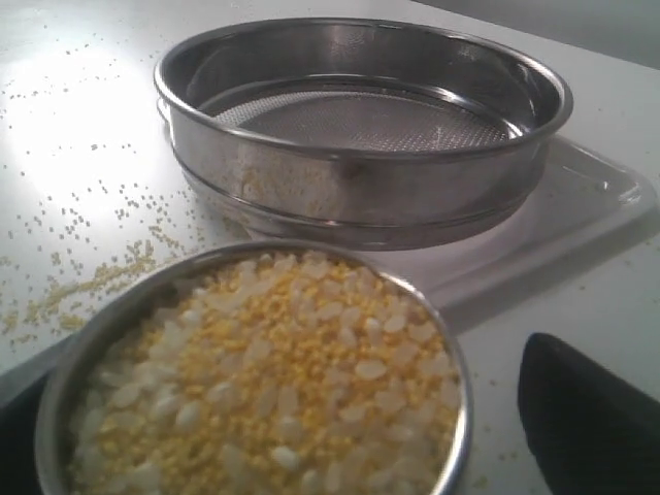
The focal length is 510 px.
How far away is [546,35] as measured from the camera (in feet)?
3.362

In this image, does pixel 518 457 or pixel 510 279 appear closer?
pixel 518 457

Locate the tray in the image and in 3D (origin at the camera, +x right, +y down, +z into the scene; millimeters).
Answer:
(578, 221), at (122, -3, 250)

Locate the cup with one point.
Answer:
[455,350]

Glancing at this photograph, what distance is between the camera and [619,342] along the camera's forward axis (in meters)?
0.196

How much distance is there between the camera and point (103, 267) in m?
0.230

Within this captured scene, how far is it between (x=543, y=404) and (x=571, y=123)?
0.308m

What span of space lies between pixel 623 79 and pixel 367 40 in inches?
8.66

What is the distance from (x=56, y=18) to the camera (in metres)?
0.580

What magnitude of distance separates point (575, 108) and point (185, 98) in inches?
10.88

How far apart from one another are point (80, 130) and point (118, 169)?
0.069 m

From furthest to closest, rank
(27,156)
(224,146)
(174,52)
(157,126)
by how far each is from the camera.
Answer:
(157,126)
(27,156)
(174,52)
(224,146)

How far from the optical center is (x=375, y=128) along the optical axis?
0.345 metres

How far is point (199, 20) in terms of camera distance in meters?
0.573

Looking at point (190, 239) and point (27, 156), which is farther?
point (27, 156)

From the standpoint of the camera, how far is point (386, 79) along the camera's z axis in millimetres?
387

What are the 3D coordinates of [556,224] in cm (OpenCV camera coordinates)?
(11.0, -0.1, 24.8)

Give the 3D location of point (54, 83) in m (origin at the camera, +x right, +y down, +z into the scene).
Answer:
(-0.223, -0.117, 0.417)

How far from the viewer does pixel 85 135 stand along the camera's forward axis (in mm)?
339

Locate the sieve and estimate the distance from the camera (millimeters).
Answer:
[351,175], 197 millimeters
